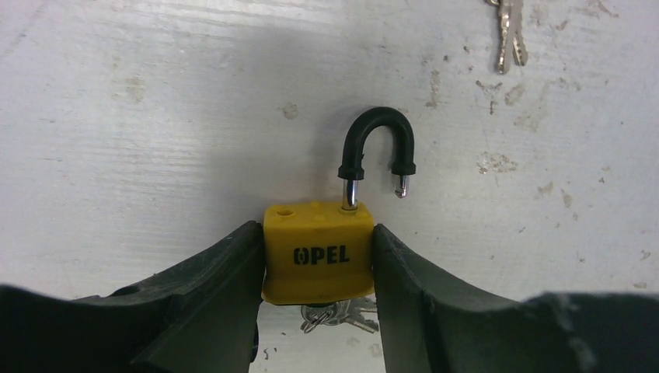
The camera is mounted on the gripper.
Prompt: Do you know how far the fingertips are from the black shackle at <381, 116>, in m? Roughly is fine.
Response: About 0.06 m

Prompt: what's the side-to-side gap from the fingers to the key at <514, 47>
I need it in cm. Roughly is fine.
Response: 8 cm right

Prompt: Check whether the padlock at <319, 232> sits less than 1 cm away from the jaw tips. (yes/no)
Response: No

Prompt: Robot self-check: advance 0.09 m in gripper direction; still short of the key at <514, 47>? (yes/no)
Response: No

